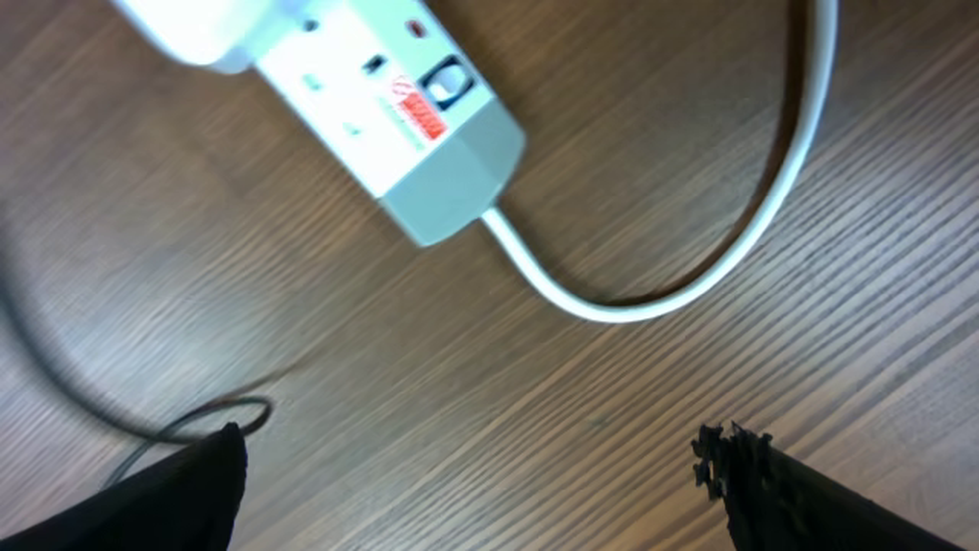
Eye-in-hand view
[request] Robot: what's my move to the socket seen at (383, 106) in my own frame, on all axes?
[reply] left 0.042m, up 0.050m, forward 0.138m
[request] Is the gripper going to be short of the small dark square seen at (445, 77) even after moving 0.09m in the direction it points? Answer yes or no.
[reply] yes
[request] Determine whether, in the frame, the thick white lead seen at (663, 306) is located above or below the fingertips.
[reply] above
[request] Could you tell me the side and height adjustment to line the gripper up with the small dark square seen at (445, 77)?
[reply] left 0.017m, up 0.060m
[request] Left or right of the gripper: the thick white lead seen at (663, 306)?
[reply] right
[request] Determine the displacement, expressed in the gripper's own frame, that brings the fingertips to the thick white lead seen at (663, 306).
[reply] right 0.090m, down 0.049m, forward 0.151m
